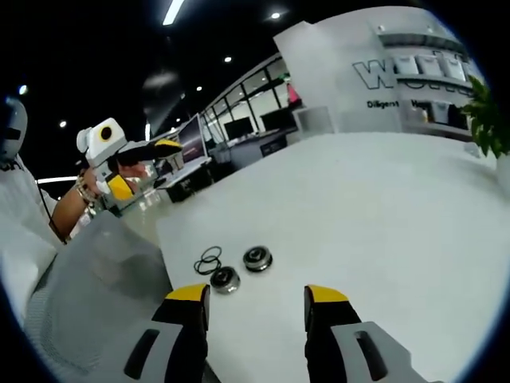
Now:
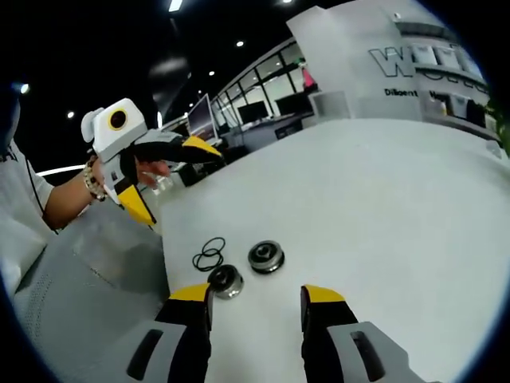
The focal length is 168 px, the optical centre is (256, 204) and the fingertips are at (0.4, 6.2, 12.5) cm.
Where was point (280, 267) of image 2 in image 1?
[269, 266]
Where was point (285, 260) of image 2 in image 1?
[273, 260]
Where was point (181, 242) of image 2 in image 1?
[180, 252]
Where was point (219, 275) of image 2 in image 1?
[220, 275]
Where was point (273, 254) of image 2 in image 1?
[263, 256]
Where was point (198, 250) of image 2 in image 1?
[197, 257]
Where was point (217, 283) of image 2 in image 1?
[218, 281]
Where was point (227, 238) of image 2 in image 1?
[223, 246]
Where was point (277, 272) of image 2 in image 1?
[267, 270]
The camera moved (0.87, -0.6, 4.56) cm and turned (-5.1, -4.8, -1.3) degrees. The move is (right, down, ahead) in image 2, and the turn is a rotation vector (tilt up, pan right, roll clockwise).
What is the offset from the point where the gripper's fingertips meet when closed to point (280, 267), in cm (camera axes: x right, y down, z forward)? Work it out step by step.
Match in image 1: (269, 266)
Lens distortion: small
With the camera's turn undone = (269, 266) rotated by (5.1, 4.8, 1.3) degrees = (281, 250)
Disparity in y = 250 − 267 = -17 px
Pixels from centre = 250 − 204 = 46 px
Depth = (focal length × move down − pixels from centre × move ahead) / disparity = (168 × (-0.6) − 46 × 4.56) / (-17) = (-100.8 − 209.76) / (-17) = -310.56 / (-17) = 18.3 cm
Right of the camera ≈ 2.7 cm
Down from the camera ≈ 7.2 cm
Offset = (right, down, depth) − fingertips = (2.7, 7.2, 18.3) − (0.4, 6.2, 12.5) = (2.3, 1.0, 5.8) cm
Is that point where the fingertips would close? no
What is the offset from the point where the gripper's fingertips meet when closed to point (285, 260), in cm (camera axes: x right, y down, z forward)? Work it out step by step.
Match in image 1: (273, 260)
Lens distortion: small
With the camera's turn undone = (273, 260) rotated by (5.1, 4.8, 1.3) degrees = (286, 245)
Disparity in y = 245 − 260 = -15 px
Pixels from centre = 245 − 204 = 41 px
Depth = (focal length × move down − pixels from centre × move ahead) / disparity = (168 × (-0.6) − 41 × 4.56) / (-15) = (-100.8 − 186.96) / (-15) = -287.76 / (-15) = 19.2 cm
Right of the camera ≈ 3.4 cm
Down from the camera ≈ 6.7 cm
Offset = (right, down, depth) − fingertips = (3.4, 6.7, 19.2) − (0.4, 6.2, 12.5) = (3.0, 0.5, 6.7) cm
Is that point where the fingertips would close? no
